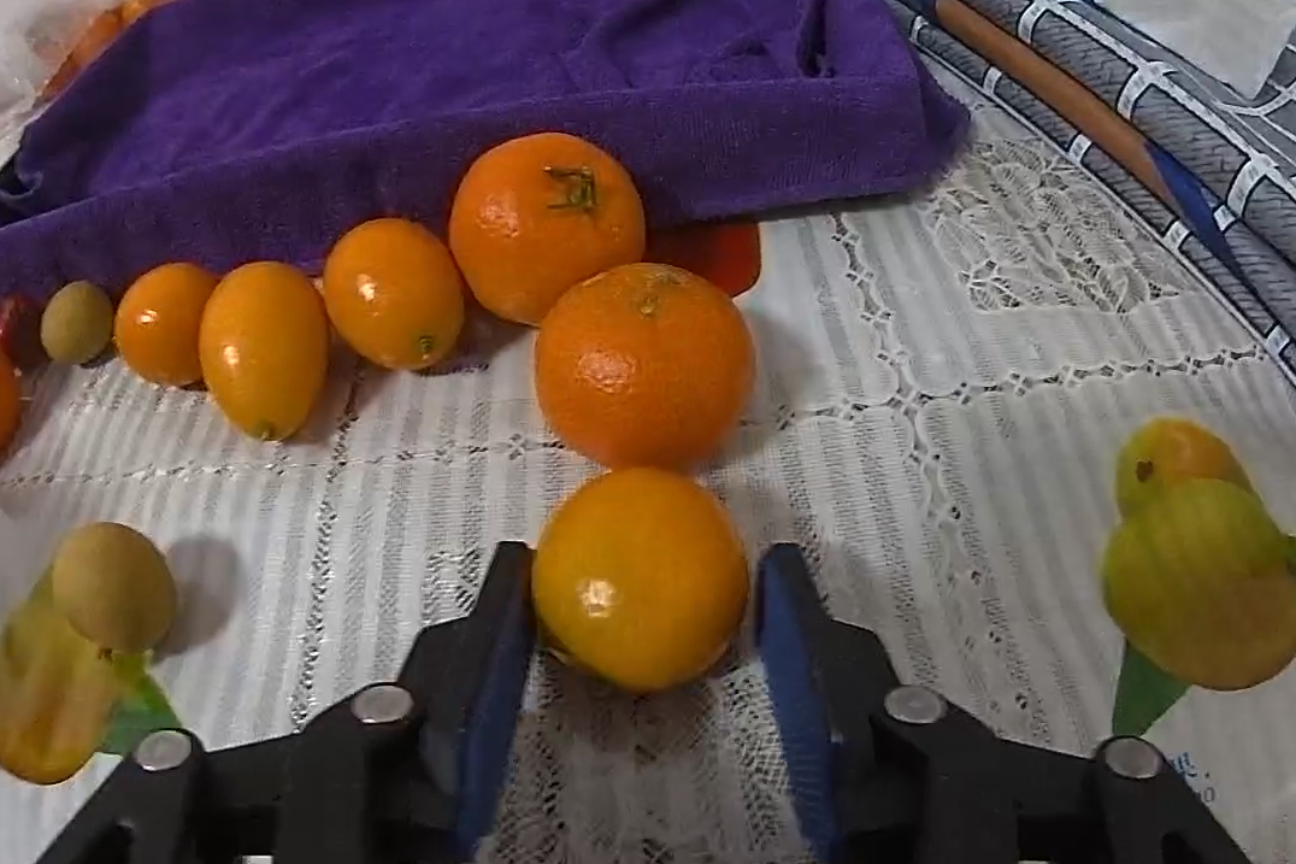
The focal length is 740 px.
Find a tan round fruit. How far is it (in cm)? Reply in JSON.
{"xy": [117, 582], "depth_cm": 11.1}
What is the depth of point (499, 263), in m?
0.15
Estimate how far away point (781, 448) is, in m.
0.14
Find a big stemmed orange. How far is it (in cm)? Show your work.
Position in the image: (547, 225)
Opposite edges: (460, 271), (625, 168)
Apparent size = √((625 - 460)² + (271 - 168)²) = 195 px
Real size ≈ 4.1 cm
Distance = focal length × real size / apparent size = 740 × 4.1 / 195 = 15.6 cm
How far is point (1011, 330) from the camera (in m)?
0.16
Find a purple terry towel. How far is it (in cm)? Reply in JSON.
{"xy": [441, 87], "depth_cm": 24.5}
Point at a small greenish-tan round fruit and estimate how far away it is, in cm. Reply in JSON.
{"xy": [75, 323], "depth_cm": 16.8}
